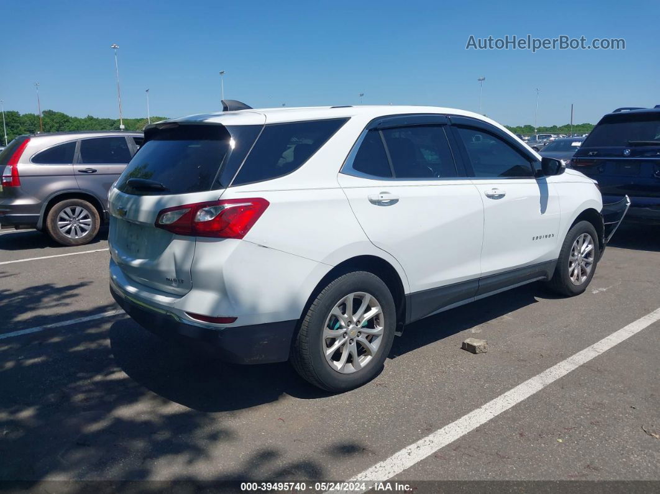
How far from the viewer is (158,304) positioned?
3447 millimetres

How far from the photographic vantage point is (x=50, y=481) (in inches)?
112

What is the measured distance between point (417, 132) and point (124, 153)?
6674mm

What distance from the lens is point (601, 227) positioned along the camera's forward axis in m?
6.02

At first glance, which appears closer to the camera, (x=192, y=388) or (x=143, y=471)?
(x=143, y=471)

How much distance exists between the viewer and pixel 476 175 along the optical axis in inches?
180

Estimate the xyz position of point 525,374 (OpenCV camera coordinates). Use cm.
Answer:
(139, 90, 402)

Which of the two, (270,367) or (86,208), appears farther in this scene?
(86,208)

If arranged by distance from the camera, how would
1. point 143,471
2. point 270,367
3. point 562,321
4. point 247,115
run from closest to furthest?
point 143,471
point 247,115
point 270,367
point 562,321

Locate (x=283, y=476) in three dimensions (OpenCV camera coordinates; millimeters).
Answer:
(-239, 1171, 2881)

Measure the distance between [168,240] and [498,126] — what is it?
3.06 m

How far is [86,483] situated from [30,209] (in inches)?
268

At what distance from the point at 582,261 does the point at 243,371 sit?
3.69 m

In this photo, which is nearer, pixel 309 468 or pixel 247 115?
pixel 309 468

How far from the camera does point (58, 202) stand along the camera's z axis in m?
8.84

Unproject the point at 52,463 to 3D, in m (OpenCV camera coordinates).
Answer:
(-1.47, 1.15, 2.99)

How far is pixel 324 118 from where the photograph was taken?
12.4ft

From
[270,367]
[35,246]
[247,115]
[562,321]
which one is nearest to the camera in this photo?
[247,115]

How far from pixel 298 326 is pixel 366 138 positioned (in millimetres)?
1385

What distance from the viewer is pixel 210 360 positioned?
4.31 metres

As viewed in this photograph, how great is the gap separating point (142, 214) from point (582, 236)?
14.2 feet

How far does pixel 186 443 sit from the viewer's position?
3176 millimetres

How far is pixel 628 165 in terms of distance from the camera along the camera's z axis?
7660 mm
